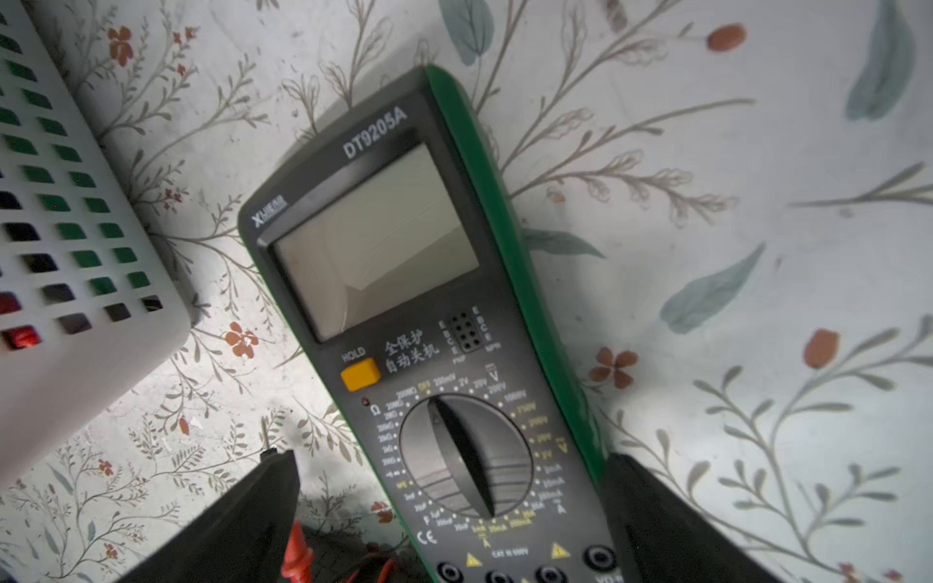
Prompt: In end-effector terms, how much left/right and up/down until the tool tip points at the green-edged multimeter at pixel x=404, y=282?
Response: left: 1.5 cm, up: 4.5 cm

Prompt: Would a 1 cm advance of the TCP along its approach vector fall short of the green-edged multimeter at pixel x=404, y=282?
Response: yes

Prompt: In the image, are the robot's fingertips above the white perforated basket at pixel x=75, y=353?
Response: no

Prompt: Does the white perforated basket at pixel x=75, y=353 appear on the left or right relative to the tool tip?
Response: left

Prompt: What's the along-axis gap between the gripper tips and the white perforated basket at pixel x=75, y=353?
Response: 2.6 cm

